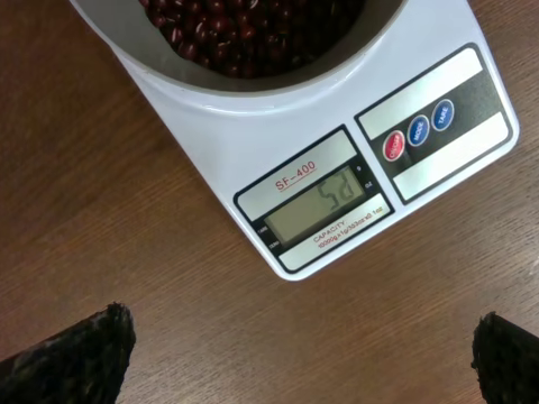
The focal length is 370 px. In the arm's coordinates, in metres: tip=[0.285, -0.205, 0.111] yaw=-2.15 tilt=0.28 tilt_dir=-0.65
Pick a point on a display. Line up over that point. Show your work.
Display: pixel (328, 208)
Spot straight below the gripper: (305, 232)
Error right in the image ≈ 0.012 m
Error up in the image ≈ 0.013 m
Image right, in the arm's axes = (cos(yaw), sin(yaw)) = (cos(-2.15), sin(-2.15)) = (-0.547, -0.837)
Image up, in the arm's axes = (-sin(yaw), cos(yaw)) = (0.837, -0.547)
Move = error right × image right + error up × image up = 0.012 × (-0.547, -0.837) + 0.013 × (0.837, -0.547) = (0.004, -0.017) m
Target = tip + move = (0.285, -0.205) + (0.004, -0.017) = (0.289, -0.222) m
Length of the move = √(0.004² + (-0.017)²) = 0.017 m
Lined up to begin with (within 0.02 m)? 0.017 < 0.02, so yes
